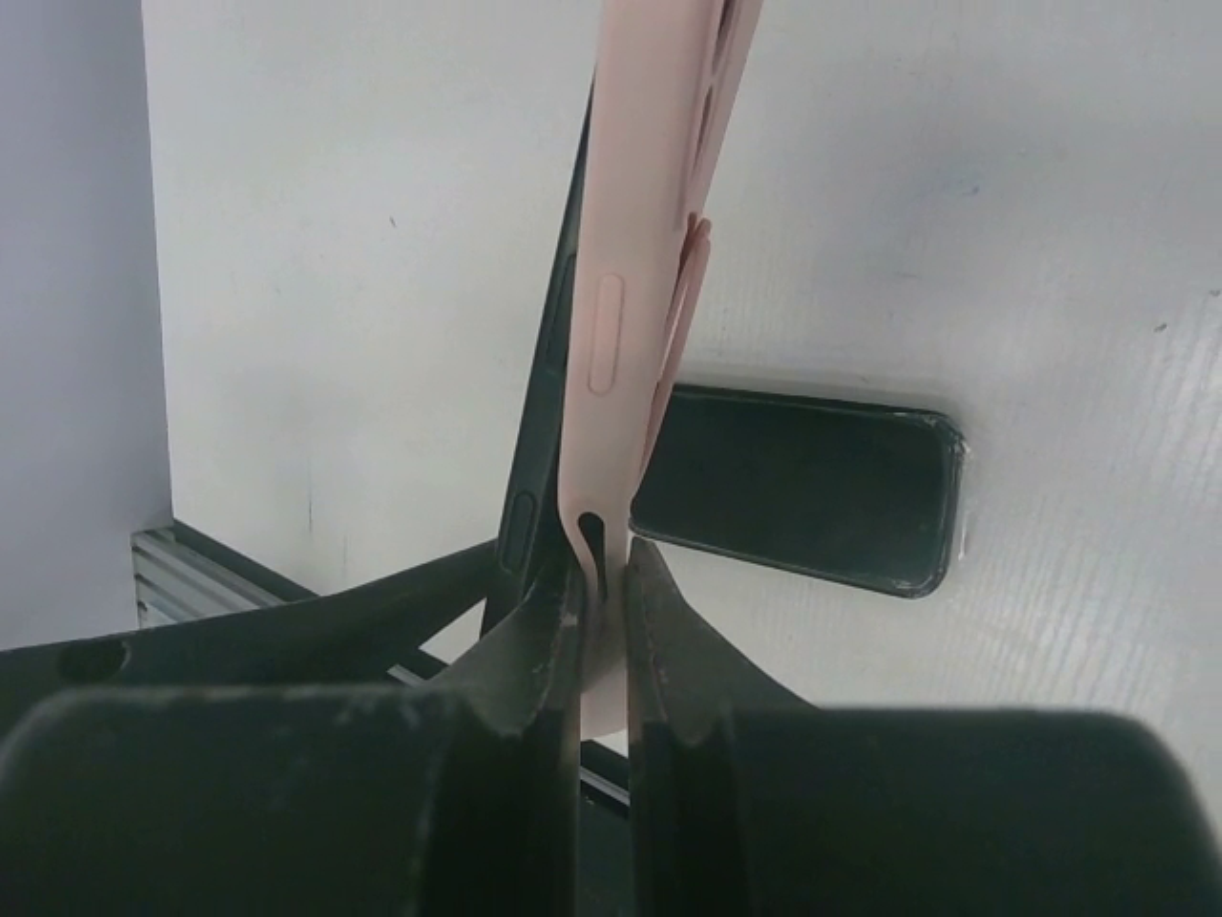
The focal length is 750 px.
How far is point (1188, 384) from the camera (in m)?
0.24
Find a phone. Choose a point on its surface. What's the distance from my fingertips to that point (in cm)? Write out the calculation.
Where the fingertips would meet: at (606, 557), depth ≈ 14.9 cm
Phone: at (837, 491), depth ≈ 30.8 cm
Ahead = object depth - fingertip depth = 30.8 - 14.9 = 15.9 cm
Right of the fingertips ≈ 9.4 cm
Down from the fingertips ≈ -0.8 cm
Total distance = sqrt(ahead^2 + right^2 + down^2) = sqrt(15.9^2 + 9.4^2 + (-0.8)^2) = 18.5 cm
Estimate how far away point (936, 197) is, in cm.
27.7
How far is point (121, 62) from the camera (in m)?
0.62
